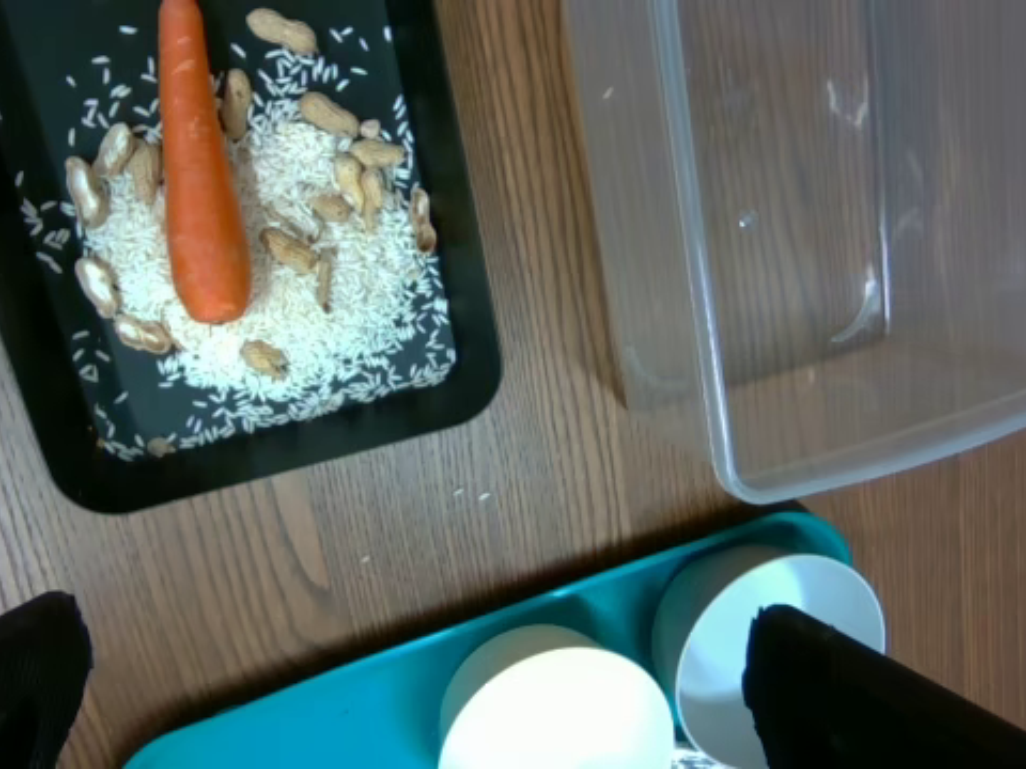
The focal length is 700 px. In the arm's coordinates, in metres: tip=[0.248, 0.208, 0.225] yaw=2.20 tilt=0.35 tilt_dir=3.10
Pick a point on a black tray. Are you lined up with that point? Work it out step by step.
Black tray: at (110, 483)
Where the gripper would land: (305, 369)
Gap right in the picture ~ -0.084 m
Gap up in the picture ~ -0.047 m
Picture right, in the arm's axes = (cos(yaw), sin(yaw)) = (cos(2.20), sin(2.20)) = (-0.589, 0.808)
Picture up, in the arm's axes = (-sin(yaw), cos(yaw)) = (-0.808, -0.589)
Move = gap right * picture right + gap up * picture up = -0.084 * (-0.589, 0.808) + (-0.047) * (-0.808, -0.589) = (0.087, -0.040) m
New position = tip + move = (0.248, 0.208) + (0.087, -0.040) = (0.335, 0.168) m
Length of the move = sqrt(0.087**2 + (-0.040)**2) = 0.096 m
Lined up (within 0.02 m)? 0.096 >= 0.02, so no
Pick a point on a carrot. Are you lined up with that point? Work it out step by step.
Carrot: at (210, 246)
Where the gripper would land: (305, 369)
Gap right in the picture ~ -0.037 m
Gap up in the picture ~ 0.053 m
Picture right, in the arm's axes = (cos(yaw), sin(yaw)) = (cos(2.20), sin(2.20)) = (-0.589, 0.808)
Picture up, in the arm's axes = (-sin(yaw), cos(yaw)) = (-0.808, -0.589)
Move = gap right * picture right + gap up * picture up = -0.037 * (-0.589, 0.808) + 0.053 * (-0.808, -0.589) = (-0.021, -0.061) m
New position = tip + move = (0.248, 0.208) + (-0.021, -0.061) = (0.227, 0.147) m
Length of the move = sqrt((-0.021)**2 + (-0.061)**2) = 0.065 m
Lined up (within 0.02 m)? 0.065 >= 0.02, so no
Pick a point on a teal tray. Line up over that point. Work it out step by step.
Teal tray: at (353, 718)
Where the gripper would land: (305, 369)
Gap right in the picture ~ 0.021 m
Gap up in the picture ~ -0.181 m
Picture right, in the arm's axes = (cos(yaw), sin(yaw)) = (cos(2.20), sin(2.20)) = (-0.589, 0.808)
Picture up, in the arm's axes = (-sin(yaw), cos(yaw)) = (-0.808, -0.589)
Move = gap right * picture right + gap up * picture up = 0.021 * (-0.589, 0.808) + (-0.181) * (-0.808, -0.589) = (0.134, 0.124) m
New position = tip + move = (0.248, 0.208) + (0.134, 0.124) = (0.382, 0.332) m
Length of the move = sqrt(0.134**2 + 0.124**2) = 0.183 m
Lined up already (within 0.02 m)? 0.183 >= 0.02, so no
